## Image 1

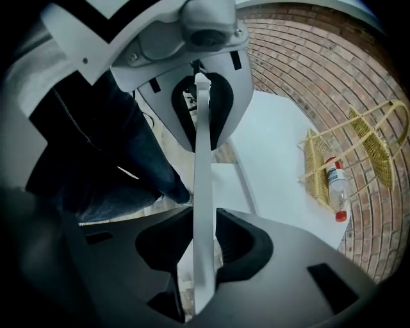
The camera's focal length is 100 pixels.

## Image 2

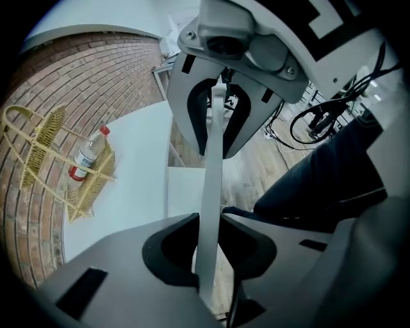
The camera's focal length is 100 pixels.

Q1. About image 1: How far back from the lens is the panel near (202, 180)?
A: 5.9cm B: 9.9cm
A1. B

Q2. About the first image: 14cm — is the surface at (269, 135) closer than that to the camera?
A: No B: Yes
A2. A

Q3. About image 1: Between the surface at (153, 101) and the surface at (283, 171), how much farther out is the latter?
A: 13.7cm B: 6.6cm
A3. A

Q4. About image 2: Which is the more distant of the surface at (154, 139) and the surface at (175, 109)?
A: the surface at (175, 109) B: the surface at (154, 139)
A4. B

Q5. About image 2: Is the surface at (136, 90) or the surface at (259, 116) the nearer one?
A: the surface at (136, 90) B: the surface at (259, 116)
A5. B

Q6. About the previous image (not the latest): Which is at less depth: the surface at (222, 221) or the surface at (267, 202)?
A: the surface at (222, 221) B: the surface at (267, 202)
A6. A

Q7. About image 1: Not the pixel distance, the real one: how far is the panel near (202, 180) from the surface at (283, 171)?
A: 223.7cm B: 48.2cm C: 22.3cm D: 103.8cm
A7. C

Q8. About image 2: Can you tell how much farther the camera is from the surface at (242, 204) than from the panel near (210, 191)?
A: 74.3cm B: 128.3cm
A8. A

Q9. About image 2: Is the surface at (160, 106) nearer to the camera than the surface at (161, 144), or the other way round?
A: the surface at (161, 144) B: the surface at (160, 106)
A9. A

